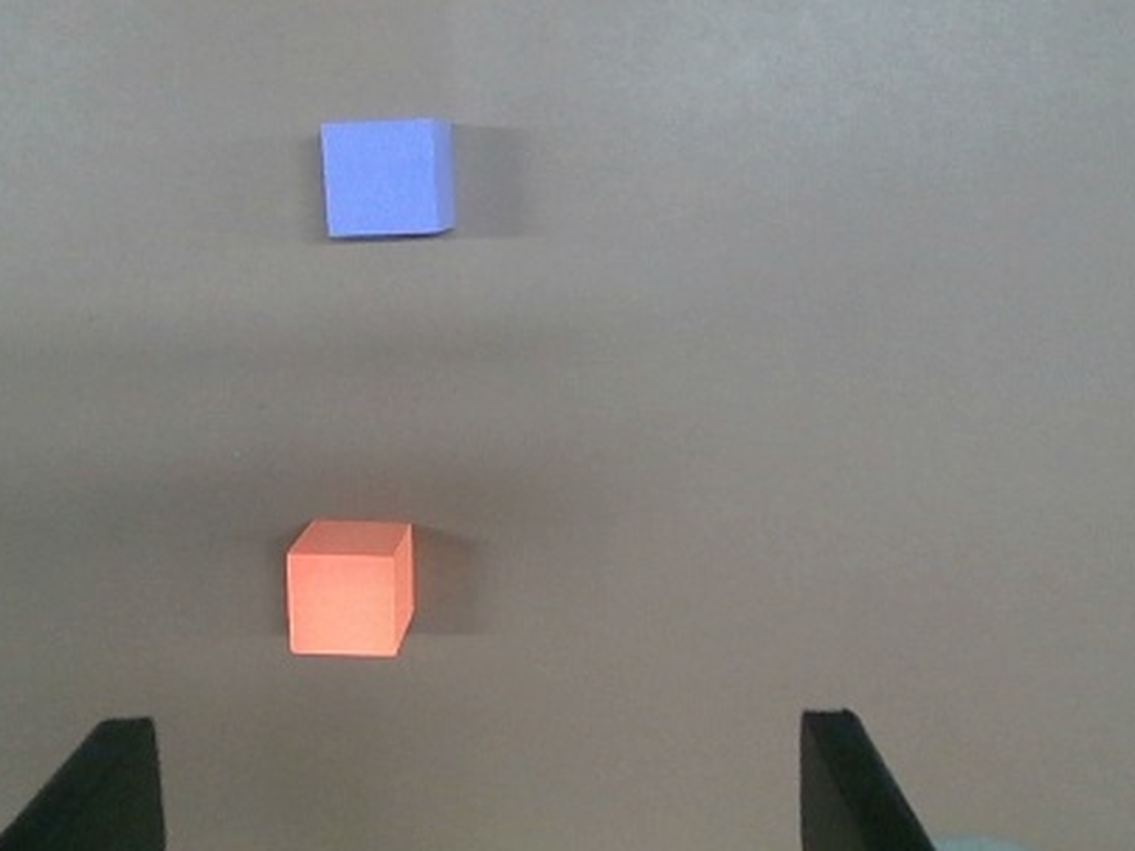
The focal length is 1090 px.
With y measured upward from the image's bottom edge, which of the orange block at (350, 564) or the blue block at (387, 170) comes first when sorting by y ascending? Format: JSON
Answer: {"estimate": "the orange block"}
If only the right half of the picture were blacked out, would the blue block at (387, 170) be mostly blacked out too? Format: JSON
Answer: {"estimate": "no"}
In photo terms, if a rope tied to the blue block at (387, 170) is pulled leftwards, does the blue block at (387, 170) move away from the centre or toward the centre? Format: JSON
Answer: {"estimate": "away from the centre"}
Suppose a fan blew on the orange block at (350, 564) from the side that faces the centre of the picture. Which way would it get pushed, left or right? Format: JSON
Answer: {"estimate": "left"}
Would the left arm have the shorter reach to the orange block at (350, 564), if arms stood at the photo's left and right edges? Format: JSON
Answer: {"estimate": "yes"}
